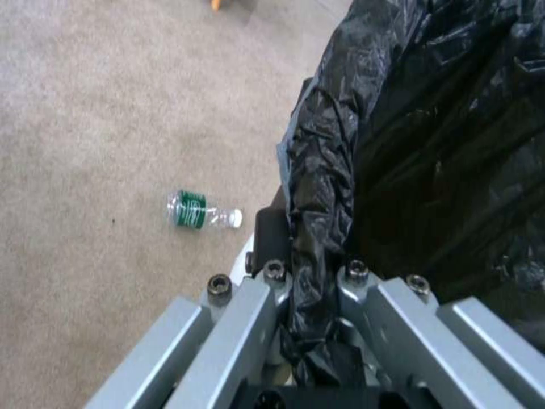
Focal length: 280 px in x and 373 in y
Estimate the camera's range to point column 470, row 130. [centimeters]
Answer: 17.9 centimeters
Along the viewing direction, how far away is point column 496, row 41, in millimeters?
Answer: 159 millimeters
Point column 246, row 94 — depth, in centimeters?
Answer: 95.7 centimeters
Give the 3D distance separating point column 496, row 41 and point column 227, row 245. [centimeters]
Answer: 54.8 centimeters
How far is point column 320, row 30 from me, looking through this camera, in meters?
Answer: 1.559 meters
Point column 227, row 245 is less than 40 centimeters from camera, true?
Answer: no
